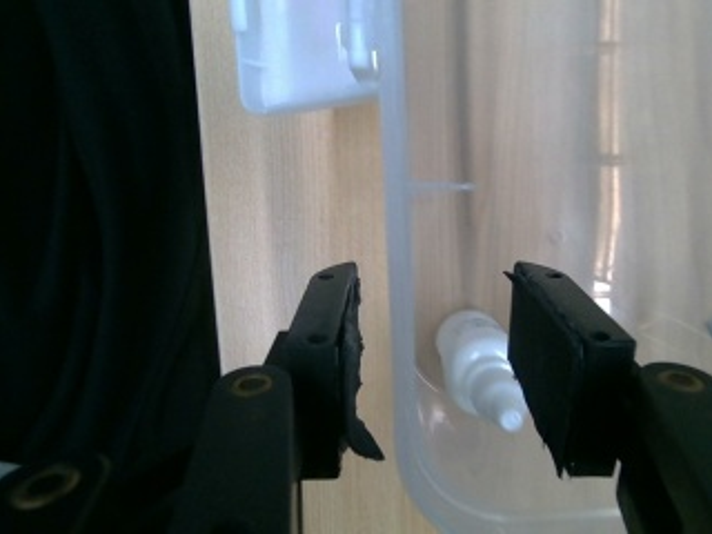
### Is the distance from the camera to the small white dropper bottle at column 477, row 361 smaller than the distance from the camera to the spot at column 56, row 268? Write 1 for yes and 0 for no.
1

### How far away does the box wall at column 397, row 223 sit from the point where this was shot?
Roughly 0.22 metres

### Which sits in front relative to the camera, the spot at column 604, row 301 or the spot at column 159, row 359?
The spot at column 604, row 301

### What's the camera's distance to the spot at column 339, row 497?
Roughly 0.24 metres

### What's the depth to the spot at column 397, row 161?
Roughly 0.22 metres

